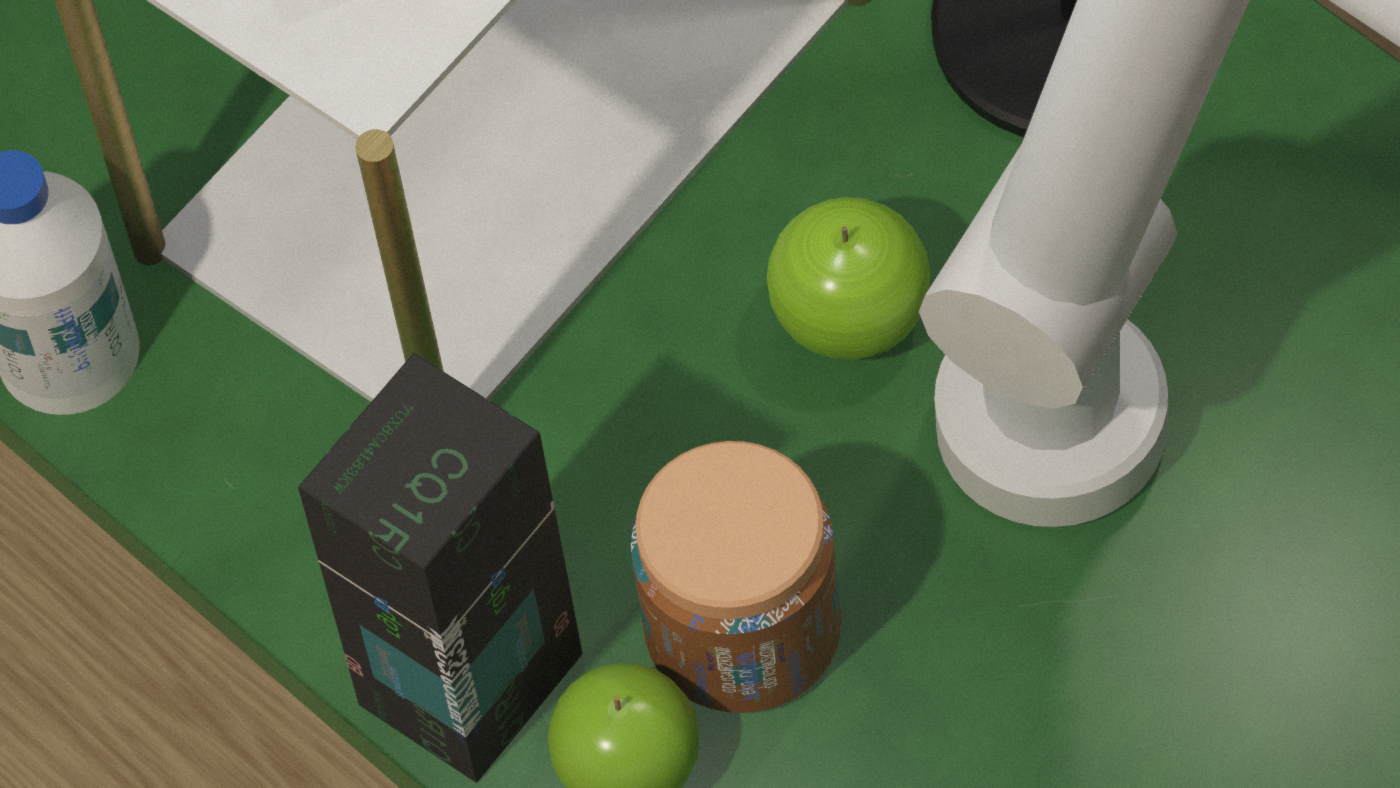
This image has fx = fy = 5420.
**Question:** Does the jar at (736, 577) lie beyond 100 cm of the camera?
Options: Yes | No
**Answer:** Yes

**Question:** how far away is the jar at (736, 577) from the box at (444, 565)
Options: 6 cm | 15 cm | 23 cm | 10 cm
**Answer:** 15 cm

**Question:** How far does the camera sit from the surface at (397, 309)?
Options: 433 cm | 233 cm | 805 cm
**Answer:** 233 cm

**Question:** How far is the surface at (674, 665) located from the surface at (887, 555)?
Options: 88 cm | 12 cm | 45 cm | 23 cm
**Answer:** 12 cm

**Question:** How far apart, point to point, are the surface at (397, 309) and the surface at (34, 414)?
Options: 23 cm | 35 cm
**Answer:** 23 cm

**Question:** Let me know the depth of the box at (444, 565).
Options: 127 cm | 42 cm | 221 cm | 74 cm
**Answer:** 221 cm

